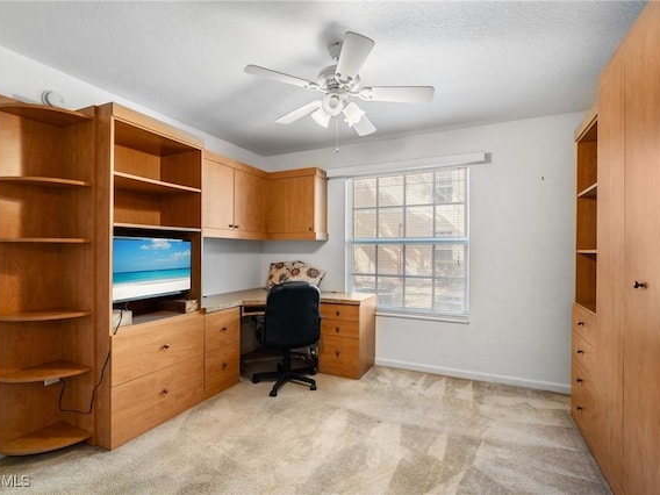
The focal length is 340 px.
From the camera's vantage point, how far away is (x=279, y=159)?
441cm

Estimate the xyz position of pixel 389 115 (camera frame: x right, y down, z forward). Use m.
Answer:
(0.55, -1.22, 3.14)

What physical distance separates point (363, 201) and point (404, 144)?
30.3 inches

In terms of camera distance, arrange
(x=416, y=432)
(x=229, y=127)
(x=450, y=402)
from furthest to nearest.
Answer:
(x=229, y=127) > (x=450, y=402) > (x=416, y=432)

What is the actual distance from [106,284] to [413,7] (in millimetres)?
2388

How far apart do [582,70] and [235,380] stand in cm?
369

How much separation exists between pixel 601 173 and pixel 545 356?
1.90 metres

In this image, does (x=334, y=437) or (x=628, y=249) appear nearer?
(x=628, y=249)

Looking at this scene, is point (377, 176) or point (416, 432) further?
point (377, 176)

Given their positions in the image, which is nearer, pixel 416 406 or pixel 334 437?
pixel 334 437

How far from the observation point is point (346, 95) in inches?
86.0

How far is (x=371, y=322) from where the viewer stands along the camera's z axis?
3659 millimetres

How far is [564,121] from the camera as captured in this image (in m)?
3.07

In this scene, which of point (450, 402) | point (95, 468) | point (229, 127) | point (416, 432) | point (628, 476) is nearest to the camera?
point (628, 476)

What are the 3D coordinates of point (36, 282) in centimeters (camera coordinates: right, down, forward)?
(-196, 24, 219)

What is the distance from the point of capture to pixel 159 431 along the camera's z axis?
7.66ft

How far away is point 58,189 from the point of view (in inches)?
90.2

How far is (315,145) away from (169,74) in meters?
1.94

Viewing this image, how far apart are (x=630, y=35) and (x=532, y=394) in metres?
2.73

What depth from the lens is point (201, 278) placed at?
2867mm

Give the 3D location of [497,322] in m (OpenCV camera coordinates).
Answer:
(1.63, 0.73, 3.31)

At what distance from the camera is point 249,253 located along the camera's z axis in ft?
13.8

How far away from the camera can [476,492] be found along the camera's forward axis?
1.80 metres
